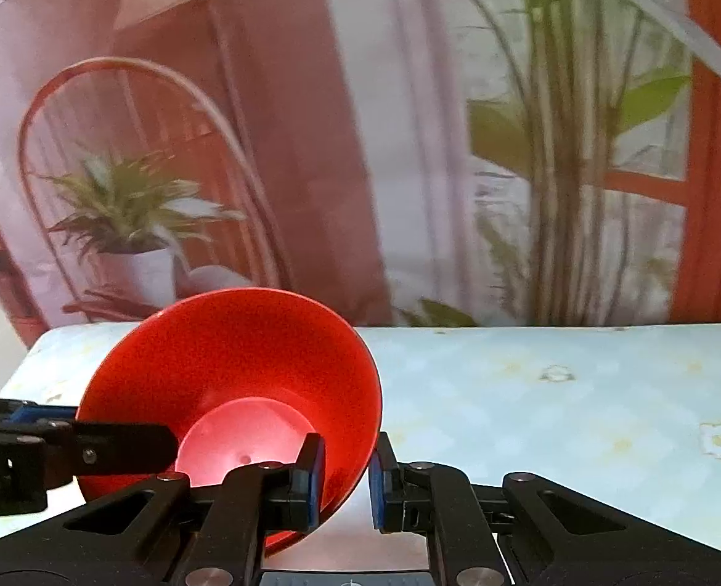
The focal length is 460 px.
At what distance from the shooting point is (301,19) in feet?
1.092

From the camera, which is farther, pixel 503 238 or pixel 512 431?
pixel 503 238

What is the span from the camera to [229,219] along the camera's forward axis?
1.570 feet

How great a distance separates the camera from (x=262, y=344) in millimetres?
190

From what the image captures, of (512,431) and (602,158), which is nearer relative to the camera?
(512,431)

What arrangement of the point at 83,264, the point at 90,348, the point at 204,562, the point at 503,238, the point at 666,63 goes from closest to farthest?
the point at 204,562
the point at 666,63
the point at 503,238
the point at 90,348
the point at 83,264

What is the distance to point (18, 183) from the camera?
54.1 centimetres

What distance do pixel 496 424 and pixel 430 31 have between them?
0.295 metres

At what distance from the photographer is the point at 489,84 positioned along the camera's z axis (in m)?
0.327

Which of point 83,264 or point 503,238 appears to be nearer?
point 503,238

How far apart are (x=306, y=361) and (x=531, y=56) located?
11.17 inches

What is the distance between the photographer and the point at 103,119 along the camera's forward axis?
43.9cm

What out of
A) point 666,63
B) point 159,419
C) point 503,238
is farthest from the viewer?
point 503,238

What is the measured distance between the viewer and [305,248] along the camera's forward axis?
477 mm

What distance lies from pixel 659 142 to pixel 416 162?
210mm

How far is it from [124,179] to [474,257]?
400 mm

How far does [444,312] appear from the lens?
18.41 inches

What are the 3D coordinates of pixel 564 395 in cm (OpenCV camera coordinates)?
(14.4, 6.9, 29.5)

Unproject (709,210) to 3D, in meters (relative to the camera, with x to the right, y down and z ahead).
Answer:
(0.299, -0.079, 0.309)

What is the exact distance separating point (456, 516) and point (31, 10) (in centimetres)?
63.4

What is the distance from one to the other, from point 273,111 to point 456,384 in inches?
11.15

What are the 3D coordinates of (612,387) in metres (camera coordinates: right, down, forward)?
(0.181, 0.064, 0.290)

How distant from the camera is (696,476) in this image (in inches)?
8.47
